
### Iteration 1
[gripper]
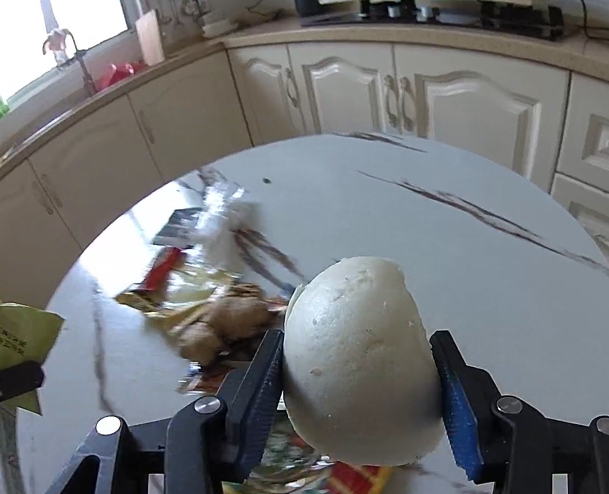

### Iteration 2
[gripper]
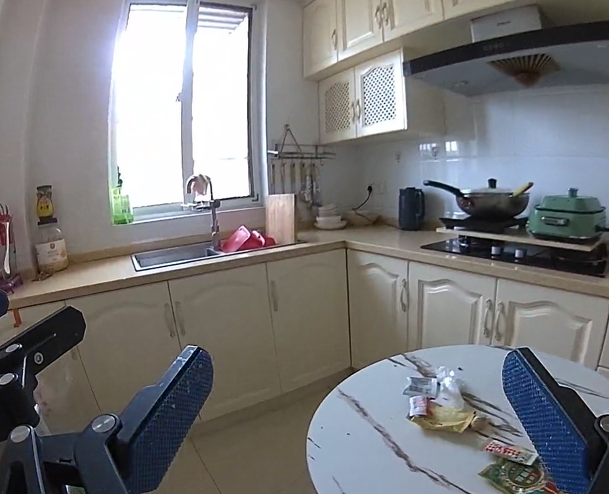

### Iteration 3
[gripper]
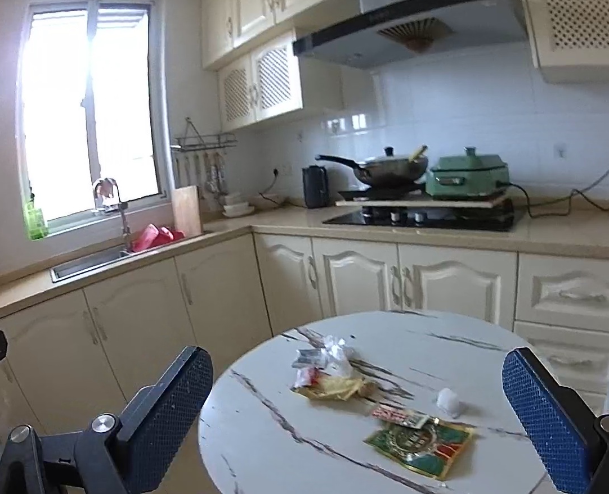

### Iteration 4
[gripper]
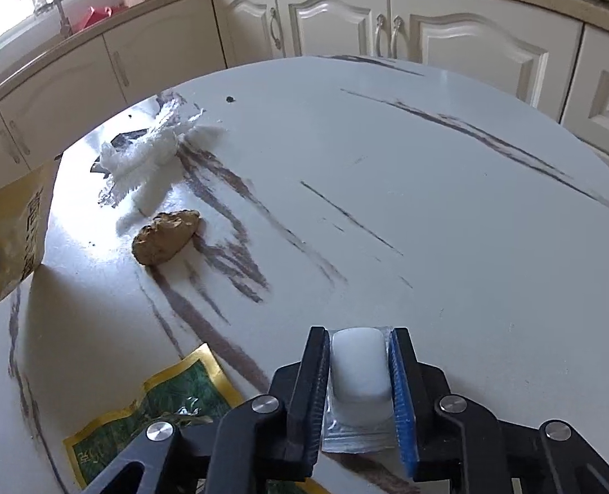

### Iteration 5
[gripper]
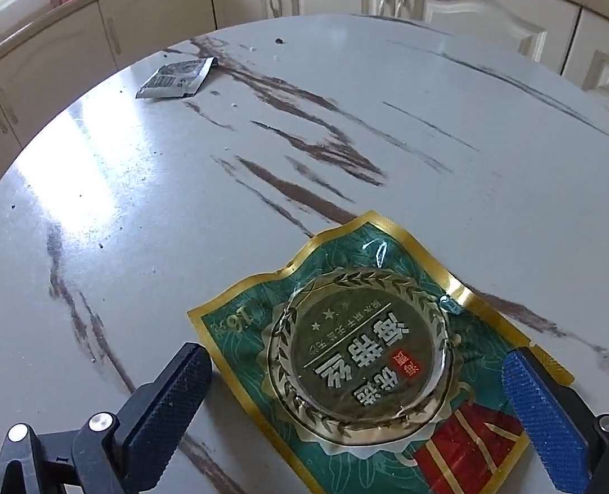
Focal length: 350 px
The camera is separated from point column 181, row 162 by 19.0cm.
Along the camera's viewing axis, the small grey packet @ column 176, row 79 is 24.8cm out.
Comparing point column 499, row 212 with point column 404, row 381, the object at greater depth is point column 499, row 212.
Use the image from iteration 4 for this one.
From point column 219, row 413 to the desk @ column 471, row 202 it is 16.1cm.
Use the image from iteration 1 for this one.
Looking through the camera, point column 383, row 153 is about 38.0cm away.
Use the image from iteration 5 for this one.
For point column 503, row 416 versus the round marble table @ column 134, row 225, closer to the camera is point column 503, row 416.
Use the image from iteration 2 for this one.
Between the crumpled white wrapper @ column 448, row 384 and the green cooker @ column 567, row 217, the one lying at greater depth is the green cooker.
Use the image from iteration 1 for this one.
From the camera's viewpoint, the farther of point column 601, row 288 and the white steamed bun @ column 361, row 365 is point column 601, row 288.
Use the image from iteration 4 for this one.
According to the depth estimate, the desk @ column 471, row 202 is 17.3cm from the camera.
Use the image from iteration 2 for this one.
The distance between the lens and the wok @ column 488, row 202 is 114.1cm.
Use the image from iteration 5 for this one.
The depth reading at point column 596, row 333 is 10.1cm.
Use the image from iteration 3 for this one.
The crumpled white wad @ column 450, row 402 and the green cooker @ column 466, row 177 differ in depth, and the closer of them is the crumpled white wad.
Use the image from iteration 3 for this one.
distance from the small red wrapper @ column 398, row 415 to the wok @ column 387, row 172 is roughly 101.1cm
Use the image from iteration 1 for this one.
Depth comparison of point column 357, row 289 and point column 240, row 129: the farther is point column 240, row 129.
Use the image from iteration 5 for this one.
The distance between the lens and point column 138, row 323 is 12.9cm.
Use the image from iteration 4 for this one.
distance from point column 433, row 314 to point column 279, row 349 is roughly 6.5cm
